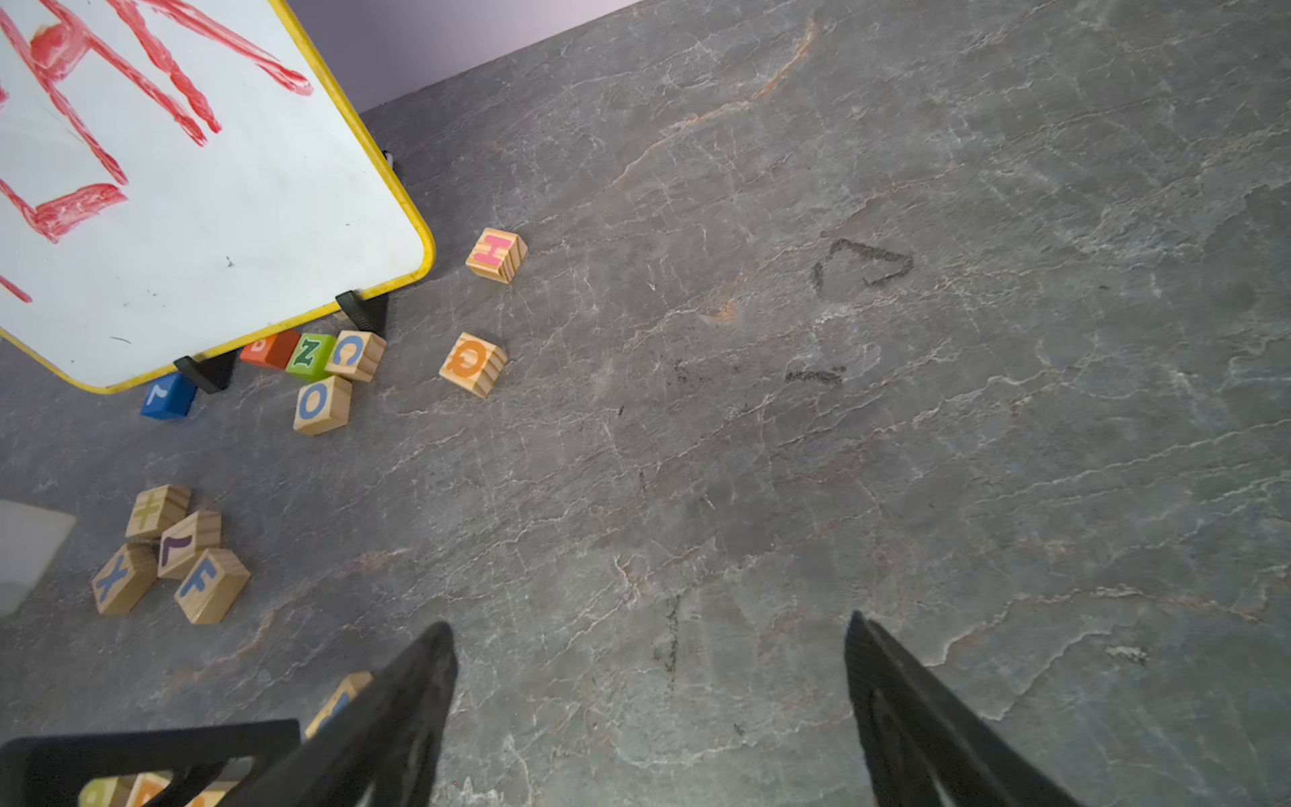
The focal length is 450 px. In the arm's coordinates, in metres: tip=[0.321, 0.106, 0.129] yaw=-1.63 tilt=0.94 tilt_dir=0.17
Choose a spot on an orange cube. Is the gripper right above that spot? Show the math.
Orange cube: at (271, 351)
Spot straight below the gripper: (730, 635)
Error right in the picture ≈ -0.323 m
Error up in the picture ≈ 0.169 m
Picture right, in the arm's axes = (cos(yaw), sin(yaw)) = (cos(-1.63), sin(-1.63)) = (-0.059, -0.998)
Picture up, in the arm's axes = (-sin(yaw), cos(yaw)) = (0.998, -0.059)
Move = error right * picture right + error up * picture up = -0.323 * (-0.059, -0.998) + 0.169 * (0.998, -0.059) = (0.188, 0.312) m
New position = tip + move = (0.321, 0.106) + (0.188, 0.312) = (0.509, 0.418) m
Length of the move = sqrt(0.188^2 + 0.312^2) = 0.364 m
Lined up (within 0.02 m)? 0.364 >= 0.02, so no
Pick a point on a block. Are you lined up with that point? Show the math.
Block: at (217, 578)
Spot straight below the gripper: (730, 635)
Error right in the picture ≈ -0.301 m
Error up in the picture ≈ 0.023 m
Picture right, in the arm's axes = (cos(yaw), sin(yaw)) = (cos(-1.63), sin(-1.63)) = (-0.059, -0.998)
Picture up, in the arm's axes = (-sin(yaw), cos(yaw)) = (0.998, -0.059)
Move = error right * picture right + error up * picture up = -0.301 * (-0.059, -0.998) + 0.023 * (0.998, -0.059) = (0.041, 0.299) m
New position = tip + move = (0.321, 0.106) + (0.041, 0.299) = (0.362, 0.405) m
Length of the move = sqrt(0.041^2 + 0.299^2) = 0.302 m
Lined up (within 0.02 m)? 0.302 >= 0.02, so no
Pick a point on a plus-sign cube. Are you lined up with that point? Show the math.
Plus-sign cube: at (159, 511)
Spot straight below the gripper: (730, 635)
Error right in the picture ≈ -0.376 m
Error up in the picture ≈ 0.063 m
Picture right, in the arm's axes = (cos(yaw), sin(yaw)) = (cos(-1.63), sin(-1.63)) = (-0.059, -0.998)
Picture up, in the arm's axes = (-sin(yaw), cos(yaw)) = (0.998, -0.059)
Move = error right * picture right + error up * picture up = -0.376 * (-0.059, -0.998) + 0.063 * (0.998, -0.059) = (0.085, 0.372) m
New position = tip + move = (0.321, 0.106) + (0.085, 0.372) = (0.406, 0.478) m
Length of the move = sqrt(0.085^2 + 0.372^2) = 0.382 m
Lined up (within 0.02 m)? 0.382 >= 0.02, so no
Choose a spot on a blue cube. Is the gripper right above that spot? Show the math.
Blue cube: at (168, 401)
Spot straight below the gripper: (730, 635)
Error right in the picture ≈ -0.415 m
Error up in the picture ≈ 0.142 m
Picture right, in the arm's axes = (cos(yaw), sin(yaw)) = (cos(-1.63), sin(-1.63)) = (-0.059, -0.998)
Picture up, in the arm's axes = (-sin(yaw), cos(yaw)) = (0.998, -0.059)
Move = error right * picture right + error up * picture up = -0.415 * (-0.059, -0.998) + 0.142 * (0.998, -0.059) = (0.166, 0.406) m
New position = tip + move = (0.321, 0.106) + (0.166, 0.406) = (0.487, 0.512) m
Length of the move = sqrt(0.166^2 + 0.406^2) = 0.439 m
Lined up (within 0.02 m)? 0.439 >= 0.02, so no
